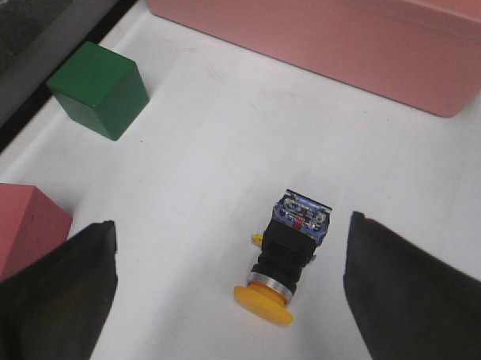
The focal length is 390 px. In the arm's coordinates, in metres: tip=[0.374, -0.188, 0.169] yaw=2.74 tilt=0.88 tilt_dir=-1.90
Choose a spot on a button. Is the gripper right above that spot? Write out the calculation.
Button: pixel (287, 256)
Going straight down, the gripper lands at: (238, 327)
Gap right in the image ≈ 0.030 m
Gap up in the image ≈ 0.037 m
Image right, in the arm's axes = (cos(yaw), sin(yaw)) = (cos(2.74), sin(2.74)) = (-0.920, 0.391)
Image up, in the arm's axes = (-sin(yaw), cos(yaw)) = (-0.391, -0.920)
Move = gap right × image right + gap up × image up = 0.030 × (-0.920, 0.391) + 0.037 × (-0.391, -0.920) = (-0.042, -0.022) m
New position = tip + move = (0.374, -0.188) + (-0.042, -0.022) = (0.332, -0.210) m
Distance to move = √((-0.042)² + (-0.022)²) = 0.047 m
Lined up (within 0.02 m)? 0.047 ≥ 0.02, so no
